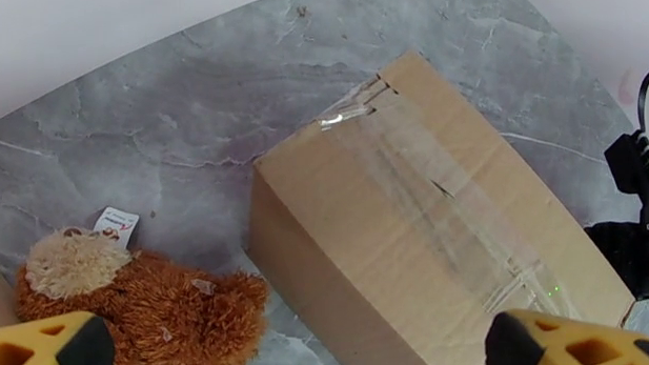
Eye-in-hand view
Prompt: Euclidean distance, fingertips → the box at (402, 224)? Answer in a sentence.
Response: Distance from the claw tips to the box at (402, 224) is estimated at 130 mm.

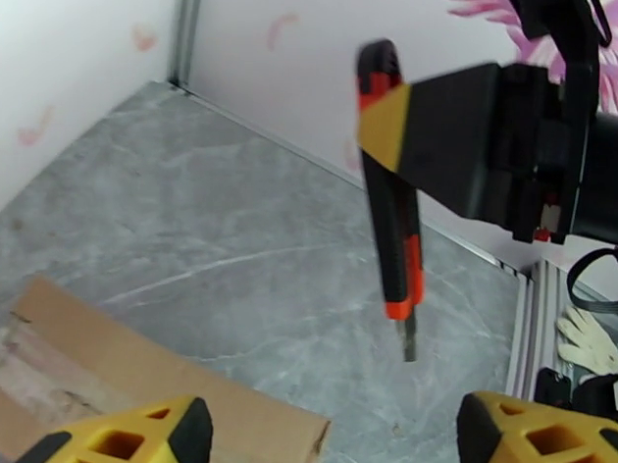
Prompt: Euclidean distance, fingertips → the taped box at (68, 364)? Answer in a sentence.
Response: Distance from the claw tips to the taped box at (68, 364) is estimated at 211 mm.

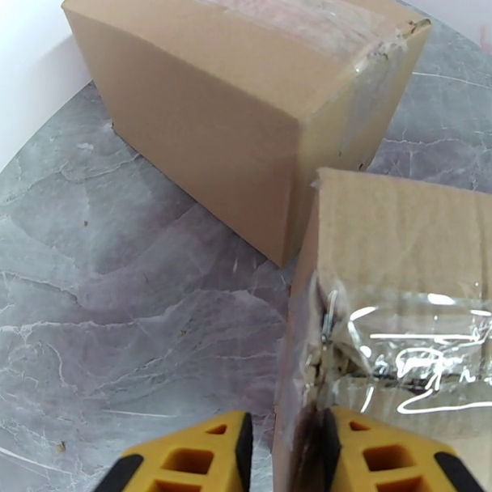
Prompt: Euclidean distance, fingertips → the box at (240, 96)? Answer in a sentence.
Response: Distance from the claw tips to the box at (240, 96) is estimated at 114 mm.

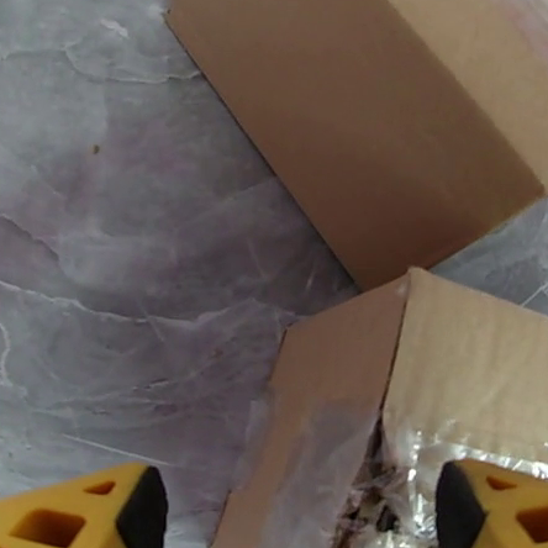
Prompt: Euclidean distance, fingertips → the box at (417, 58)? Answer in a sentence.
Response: Distance from the claw tips to the box at (417, 58) is estimated at 131 mm.

